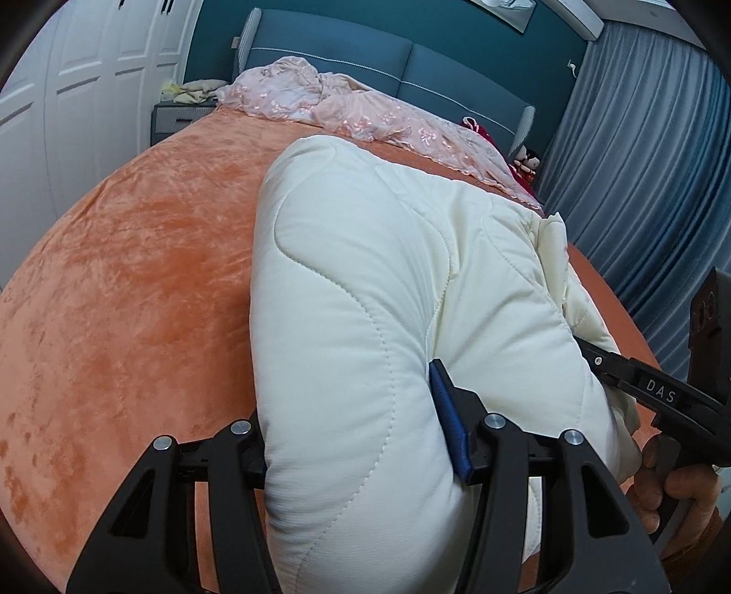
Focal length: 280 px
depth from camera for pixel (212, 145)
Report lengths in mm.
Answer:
About 573 mm from the camera.
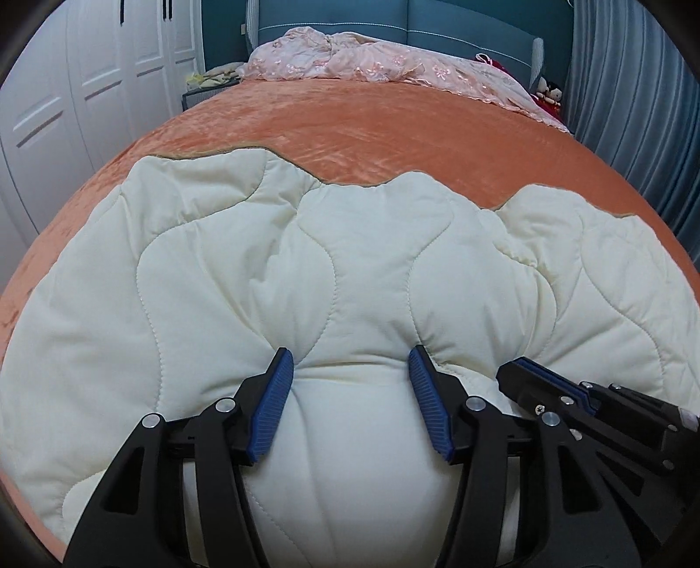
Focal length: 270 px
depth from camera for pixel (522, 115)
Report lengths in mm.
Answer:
About 913 mm from the camera.
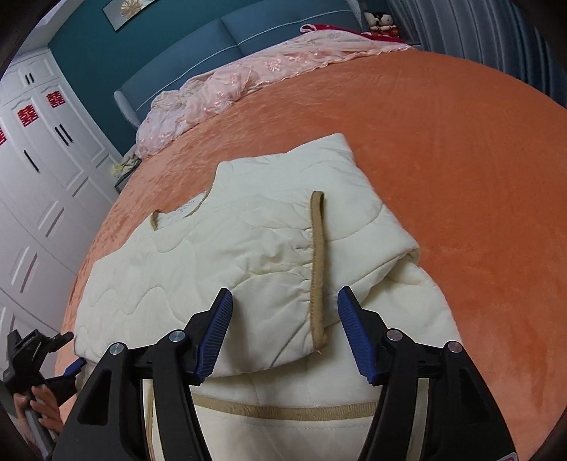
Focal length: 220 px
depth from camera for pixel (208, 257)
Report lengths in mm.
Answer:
About 166 mm from the camera.
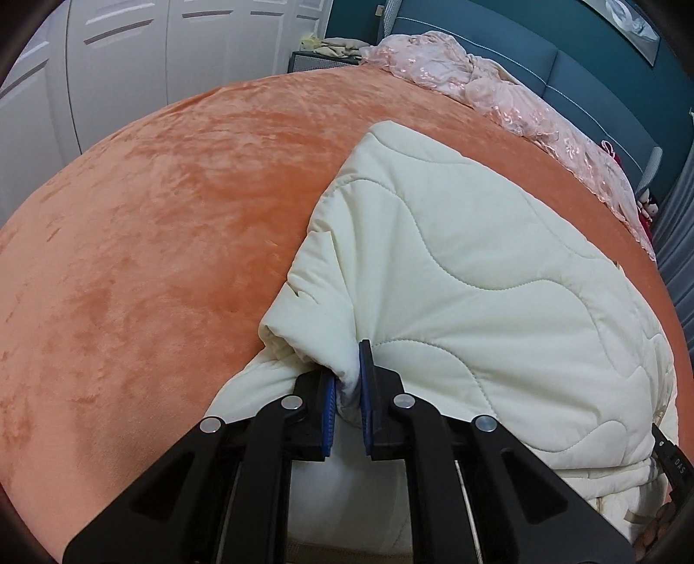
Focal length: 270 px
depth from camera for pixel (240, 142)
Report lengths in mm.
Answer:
About 224 mm from the camera.
